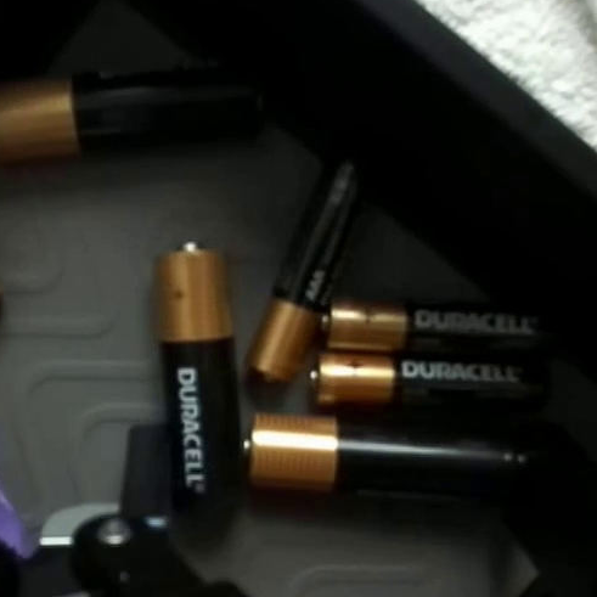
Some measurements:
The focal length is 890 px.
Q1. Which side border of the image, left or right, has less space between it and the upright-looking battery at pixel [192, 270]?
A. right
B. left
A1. B.

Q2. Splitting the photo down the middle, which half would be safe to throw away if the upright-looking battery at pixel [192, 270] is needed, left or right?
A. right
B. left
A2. A.

